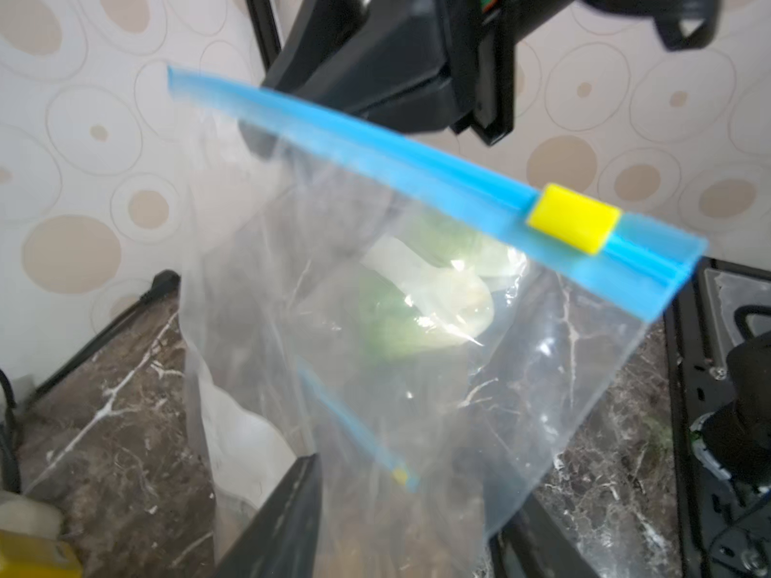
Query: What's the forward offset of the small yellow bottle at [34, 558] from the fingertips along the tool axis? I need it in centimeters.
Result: The small yellow bottle at [34, 558]: 8 centimeters.
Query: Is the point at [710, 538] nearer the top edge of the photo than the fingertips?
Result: No.
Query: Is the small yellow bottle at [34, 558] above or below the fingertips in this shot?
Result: The small yellow bottle at [34, 558] appears below the fingertips in the shot.
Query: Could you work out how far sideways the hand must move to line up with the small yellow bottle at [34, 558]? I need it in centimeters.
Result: My estimate is 29 centimeters left.
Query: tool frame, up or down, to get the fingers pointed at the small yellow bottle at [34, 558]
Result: It's down in the gripper's frame.
